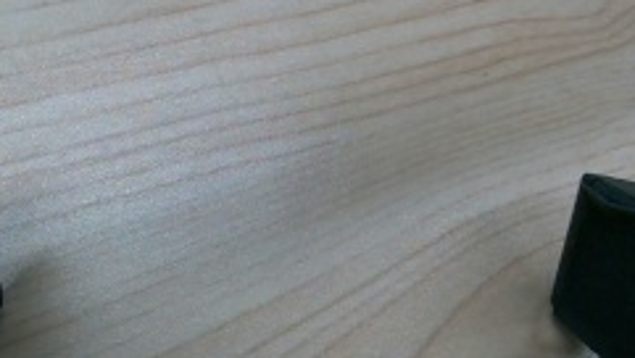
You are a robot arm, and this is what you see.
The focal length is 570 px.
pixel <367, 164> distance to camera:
11.8 centimeters.
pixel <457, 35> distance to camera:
13.4 centimeters.
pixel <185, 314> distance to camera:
10.2 centimeters.
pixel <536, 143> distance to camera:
12.5 centimeters.
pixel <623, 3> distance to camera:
14.4 centimeters.
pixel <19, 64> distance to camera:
11.6 centimeters.
